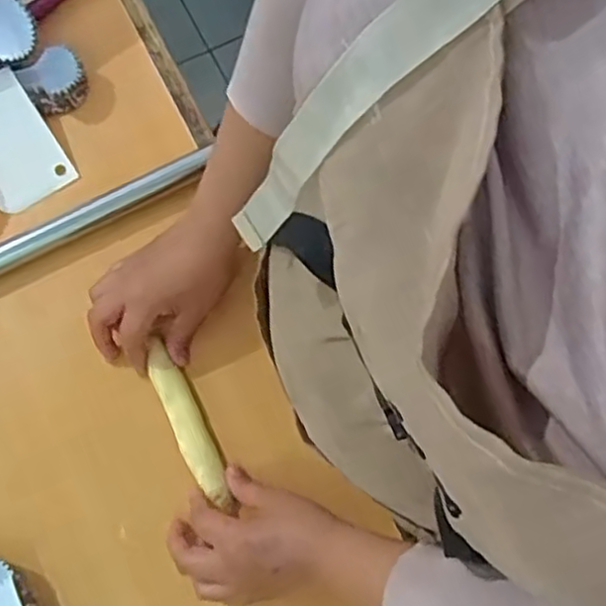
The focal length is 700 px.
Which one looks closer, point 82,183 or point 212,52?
point 82,183

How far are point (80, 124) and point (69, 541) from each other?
1.182ft

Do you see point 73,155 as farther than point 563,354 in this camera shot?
Yes

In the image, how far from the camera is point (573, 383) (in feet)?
0.63

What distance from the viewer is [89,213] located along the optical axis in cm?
59.3

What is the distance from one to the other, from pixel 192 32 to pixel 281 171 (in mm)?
1199

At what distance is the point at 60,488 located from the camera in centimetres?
57.0

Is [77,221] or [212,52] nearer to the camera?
[77,221]

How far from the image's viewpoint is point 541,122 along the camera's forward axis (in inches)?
8.01

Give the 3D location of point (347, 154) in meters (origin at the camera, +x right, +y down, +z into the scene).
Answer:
(0.015, -0.051, 0.242)

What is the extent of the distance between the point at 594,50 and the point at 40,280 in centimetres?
50.9

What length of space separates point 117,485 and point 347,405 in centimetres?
28.7

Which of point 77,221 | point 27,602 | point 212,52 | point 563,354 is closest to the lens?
point 563,354

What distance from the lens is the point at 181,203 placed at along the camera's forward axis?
2.004ft

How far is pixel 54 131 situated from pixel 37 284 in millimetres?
140

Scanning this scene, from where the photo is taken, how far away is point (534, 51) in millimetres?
198

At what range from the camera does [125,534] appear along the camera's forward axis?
56.5 cm

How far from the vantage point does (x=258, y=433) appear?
1.917 ft

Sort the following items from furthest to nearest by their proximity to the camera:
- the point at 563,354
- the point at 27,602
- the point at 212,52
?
the point at 212,52, the point at 27,602, the point at 563,354

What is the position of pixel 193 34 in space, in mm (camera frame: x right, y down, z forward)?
(-214, -525, 1367)

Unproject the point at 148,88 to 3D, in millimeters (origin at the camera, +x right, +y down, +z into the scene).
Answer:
(-142, -196, 639)

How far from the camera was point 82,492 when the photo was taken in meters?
0.57

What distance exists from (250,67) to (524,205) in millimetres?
272
